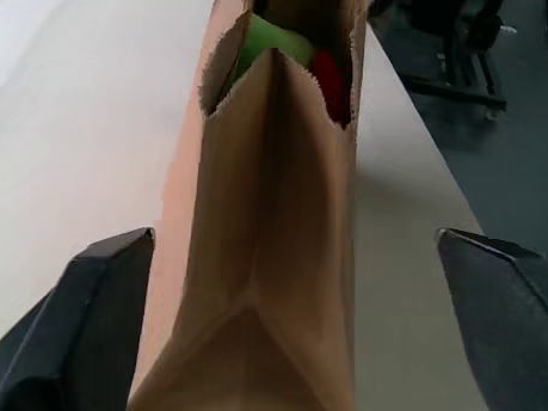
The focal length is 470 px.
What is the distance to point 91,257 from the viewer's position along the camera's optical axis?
75 mm

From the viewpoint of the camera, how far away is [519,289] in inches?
2.89

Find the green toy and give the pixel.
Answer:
(269, 43)

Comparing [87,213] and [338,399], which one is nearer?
[338,399]

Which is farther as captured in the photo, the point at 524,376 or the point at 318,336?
the point at 318,336

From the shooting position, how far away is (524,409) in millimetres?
71

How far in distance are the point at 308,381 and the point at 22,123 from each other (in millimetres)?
219

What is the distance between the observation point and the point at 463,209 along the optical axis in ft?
0.877

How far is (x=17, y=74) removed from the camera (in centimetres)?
30.3

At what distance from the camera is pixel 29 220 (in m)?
0.221

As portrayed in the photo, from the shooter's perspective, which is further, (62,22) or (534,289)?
(62,22)

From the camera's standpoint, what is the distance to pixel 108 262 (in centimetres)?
7.4

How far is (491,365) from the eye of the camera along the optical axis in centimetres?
8.0

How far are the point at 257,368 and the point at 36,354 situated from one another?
12.4 cm

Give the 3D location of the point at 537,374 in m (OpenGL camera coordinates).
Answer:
(0.039, -0.025, -0.068)

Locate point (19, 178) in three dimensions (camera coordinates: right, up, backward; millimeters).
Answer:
(-132, 14, -239)

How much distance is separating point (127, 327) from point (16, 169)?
202mm

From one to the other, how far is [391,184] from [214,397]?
16.2cm
